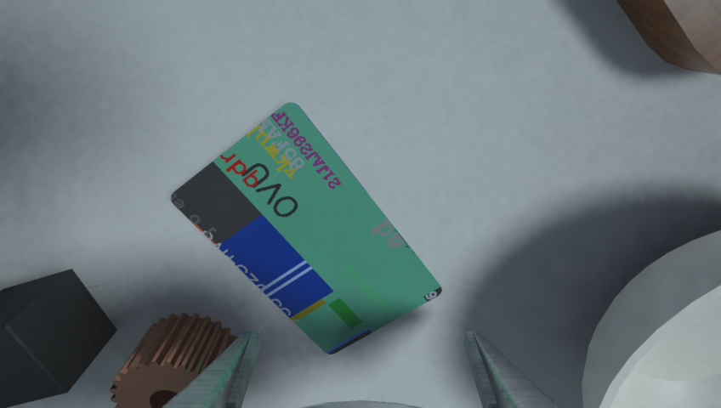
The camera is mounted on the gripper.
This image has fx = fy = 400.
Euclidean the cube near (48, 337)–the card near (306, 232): 8.8 centimetres.
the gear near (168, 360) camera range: 12.9 centimetres.
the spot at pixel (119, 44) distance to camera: 11.1 centimetres.
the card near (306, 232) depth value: 13.4 centimetres.
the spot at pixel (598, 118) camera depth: 11.9 centimetres.
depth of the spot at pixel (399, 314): 14.9 centimetres.
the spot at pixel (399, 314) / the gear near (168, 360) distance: 8.0 centimetres.
